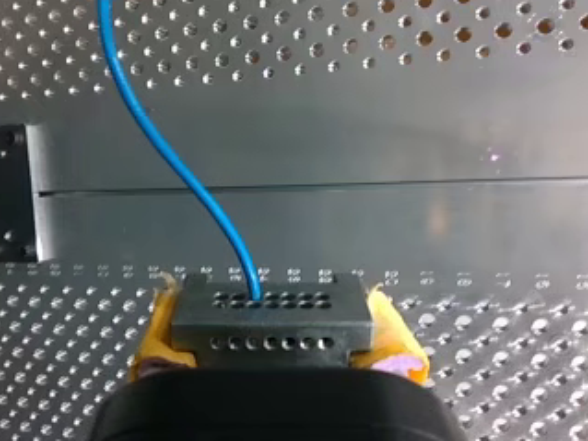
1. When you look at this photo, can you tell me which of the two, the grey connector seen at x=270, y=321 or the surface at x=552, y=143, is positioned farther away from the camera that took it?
The surface at x=552, y=143.
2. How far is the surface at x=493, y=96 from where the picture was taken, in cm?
Approx. 30.7 cm.
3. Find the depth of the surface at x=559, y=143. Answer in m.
Approx. 0.302 m.
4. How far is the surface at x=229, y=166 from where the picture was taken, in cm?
Approx. 35.1 cm.
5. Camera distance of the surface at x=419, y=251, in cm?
Approx. 32.6 cm.
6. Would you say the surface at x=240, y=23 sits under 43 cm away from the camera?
Yes.
